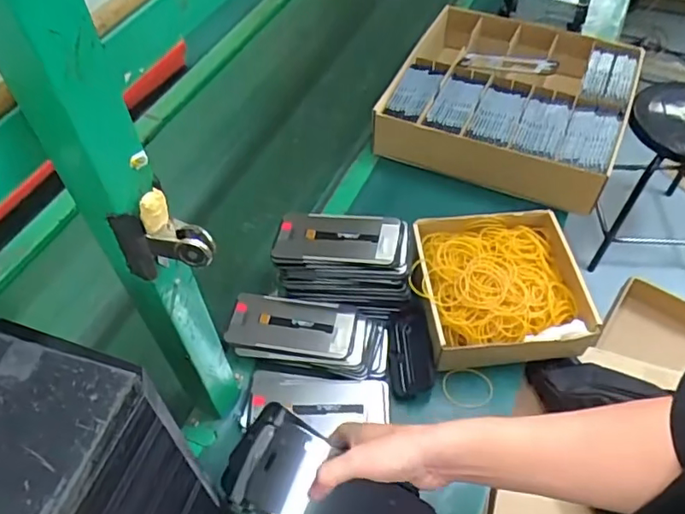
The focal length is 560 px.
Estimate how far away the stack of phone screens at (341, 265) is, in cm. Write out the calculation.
Edges: (271, 258), (412, 258)
True span ≈ 18.3 cm
Apparent span = 412 − 271 = 141 px
Distance = focal length × true span ÷ apparent span = 560 × 18.3 ÷ 141 = 72.7 cm
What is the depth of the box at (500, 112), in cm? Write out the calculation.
Edges: (398, 70), (623, 136)
True span ≈ 39.3 cm
Apparent span = √((623 − 398)² + (136 − 70)²) = 234 px
Distance = focal length × true span ÷ apparent span = 560 × 39.3 ÷ 234 = 94.1 cm
